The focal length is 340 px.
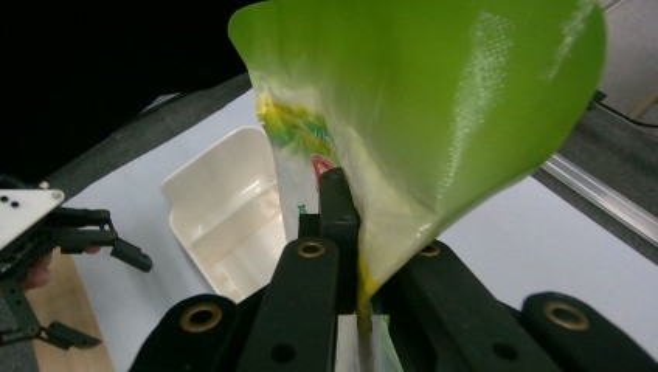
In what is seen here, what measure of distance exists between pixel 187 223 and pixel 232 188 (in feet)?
0.218

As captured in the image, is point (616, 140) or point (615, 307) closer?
point (615, 307)

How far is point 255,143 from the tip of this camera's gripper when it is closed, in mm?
306

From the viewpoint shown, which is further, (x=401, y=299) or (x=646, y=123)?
(x=646, y=123)

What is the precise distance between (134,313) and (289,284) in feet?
1.315

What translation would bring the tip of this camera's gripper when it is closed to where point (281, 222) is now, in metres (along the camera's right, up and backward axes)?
(-0.066, -0.038, -0.299)

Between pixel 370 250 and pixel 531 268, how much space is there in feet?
1.171

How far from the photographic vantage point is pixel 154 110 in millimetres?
1566

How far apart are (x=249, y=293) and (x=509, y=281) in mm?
281

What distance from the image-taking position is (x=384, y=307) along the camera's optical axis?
0.264 feet

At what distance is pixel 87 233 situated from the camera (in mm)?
307

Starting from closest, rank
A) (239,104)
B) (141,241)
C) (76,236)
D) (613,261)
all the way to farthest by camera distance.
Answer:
(76,236)
(613,261)
(141,241)
(239,104)

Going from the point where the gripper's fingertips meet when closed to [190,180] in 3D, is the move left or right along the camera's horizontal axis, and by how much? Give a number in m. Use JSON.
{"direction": "left", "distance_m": 0.160}

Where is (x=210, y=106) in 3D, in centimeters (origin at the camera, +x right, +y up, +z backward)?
(-54.0, 36.4, -154.1)

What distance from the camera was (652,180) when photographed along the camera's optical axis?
1064 millimetres

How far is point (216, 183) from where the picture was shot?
39.6cm

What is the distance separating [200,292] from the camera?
383 mm

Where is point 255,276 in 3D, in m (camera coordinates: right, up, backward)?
(-0.083, -0.104, -0.383)

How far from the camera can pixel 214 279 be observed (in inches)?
13.89

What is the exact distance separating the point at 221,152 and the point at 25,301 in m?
0.208

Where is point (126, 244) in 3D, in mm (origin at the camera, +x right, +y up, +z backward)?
(-194, -56, -322)

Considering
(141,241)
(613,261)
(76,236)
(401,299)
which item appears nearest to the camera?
(401,299)

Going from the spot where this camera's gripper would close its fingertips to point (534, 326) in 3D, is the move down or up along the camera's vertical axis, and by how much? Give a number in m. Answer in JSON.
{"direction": "down", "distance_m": 0.017}

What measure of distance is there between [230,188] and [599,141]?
4.287ft

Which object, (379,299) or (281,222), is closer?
(379,299)

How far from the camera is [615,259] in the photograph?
35.4cm

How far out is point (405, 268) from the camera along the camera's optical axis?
7.1cm
